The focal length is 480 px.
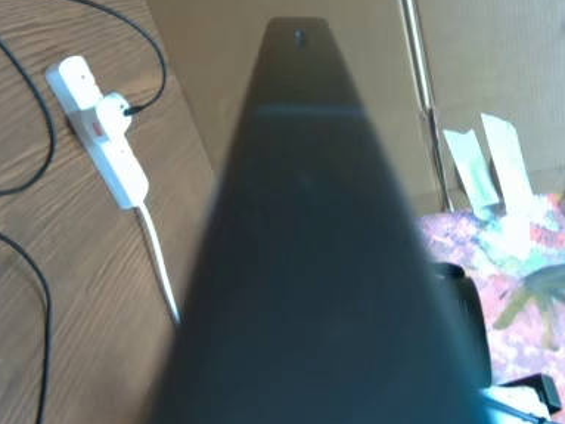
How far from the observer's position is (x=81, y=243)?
22.06 inches

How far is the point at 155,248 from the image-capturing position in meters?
0.715

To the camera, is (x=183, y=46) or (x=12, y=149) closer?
(x=12, y=149)

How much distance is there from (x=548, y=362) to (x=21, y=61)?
121.0cm

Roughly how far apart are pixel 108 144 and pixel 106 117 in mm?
49

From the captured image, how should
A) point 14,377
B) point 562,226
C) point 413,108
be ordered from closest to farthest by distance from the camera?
point 14,377
point 413,108
point 562,226

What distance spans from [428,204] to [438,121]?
0.174 meters

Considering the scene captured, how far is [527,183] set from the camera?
0.928m

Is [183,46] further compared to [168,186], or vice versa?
[183,46]

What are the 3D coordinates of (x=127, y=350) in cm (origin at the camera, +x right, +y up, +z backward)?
(-19.7, -17.6, -60.4)

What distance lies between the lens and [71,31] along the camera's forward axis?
0.617 m

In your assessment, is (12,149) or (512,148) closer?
(12,149)

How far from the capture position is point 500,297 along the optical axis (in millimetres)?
1070

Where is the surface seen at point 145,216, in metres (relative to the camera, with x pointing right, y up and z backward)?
(-0.204, -0.006, -0.702)

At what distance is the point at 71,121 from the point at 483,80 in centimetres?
67.7

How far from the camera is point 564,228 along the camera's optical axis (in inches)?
38.05

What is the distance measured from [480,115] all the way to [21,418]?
2.716 feet

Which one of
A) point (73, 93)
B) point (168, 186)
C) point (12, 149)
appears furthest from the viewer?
point (168, 186)

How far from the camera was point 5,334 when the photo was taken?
1.420ft

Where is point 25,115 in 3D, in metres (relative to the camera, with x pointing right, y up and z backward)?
(-0.281, 0.105, -0.507)

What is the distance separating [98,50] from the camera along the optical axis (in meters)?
0.669

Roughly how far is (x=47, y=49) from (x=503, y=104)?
73.9 centimetres

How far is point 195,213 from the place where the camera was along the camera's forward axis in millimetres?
871
